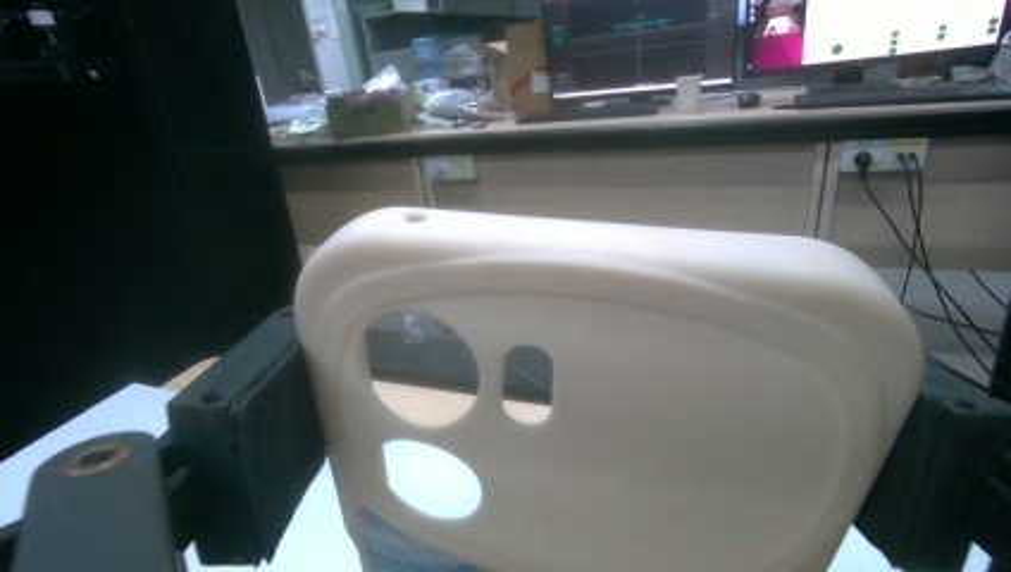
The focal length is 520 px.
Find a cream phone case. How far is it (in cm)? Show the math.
Pixel: (668, 394)
Edge pixels: (315, 389), (916, 389)
Size in the image = 916 - 315 = 601 px
Actual size ≈ 8.4 cm
Depth = focal length * actual size / size in the image = 520 * 8.4 / 601 = 7.3 cm
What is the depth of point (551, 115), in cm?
173.2
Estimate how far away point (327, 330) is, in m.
0.078
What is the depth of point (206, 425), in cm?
6.6
